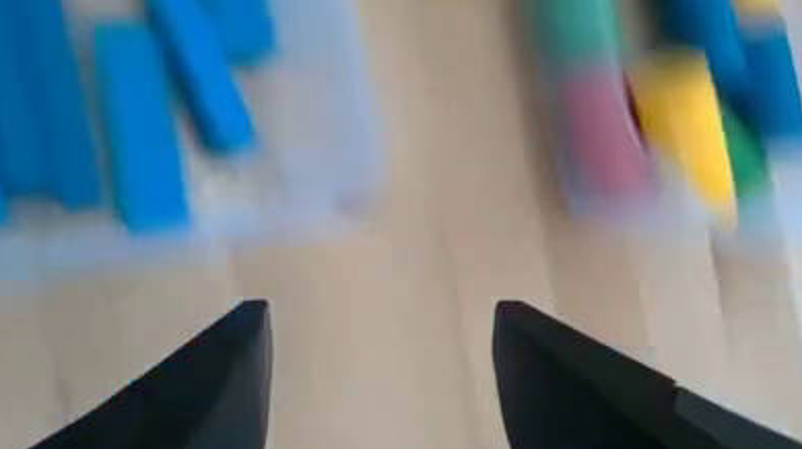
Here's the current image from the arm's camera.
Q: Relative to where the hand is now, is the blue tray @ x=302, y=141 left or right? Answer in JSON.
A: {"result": "left"}
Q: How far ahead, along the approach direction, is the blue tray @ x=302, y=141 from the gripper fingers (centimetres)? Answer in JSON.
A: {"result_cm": 17}
